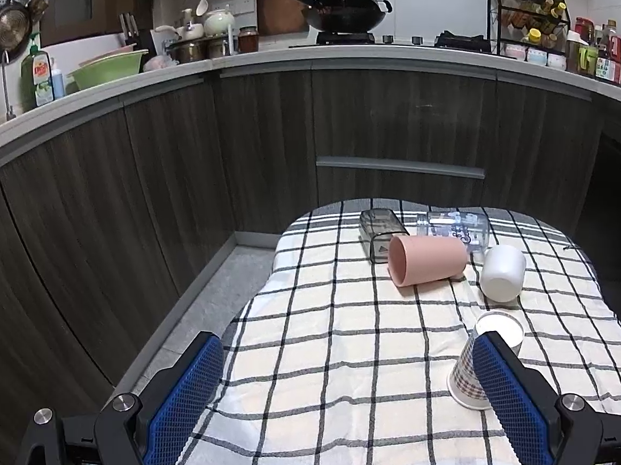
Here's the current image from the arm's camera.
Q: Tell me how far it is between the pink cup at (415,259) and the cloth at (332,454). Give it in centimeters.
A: 27.1
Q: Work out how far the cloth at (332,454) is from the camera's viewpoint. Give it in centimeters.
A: 26.6
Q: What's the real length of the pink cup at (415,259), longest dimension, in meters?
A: 0.119
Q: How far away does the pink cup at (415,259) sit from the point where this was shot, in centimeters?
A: 43.9
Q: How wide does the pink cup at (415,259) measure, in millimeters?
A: 65
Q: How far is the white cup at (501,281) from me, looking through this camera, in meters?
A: 0.413
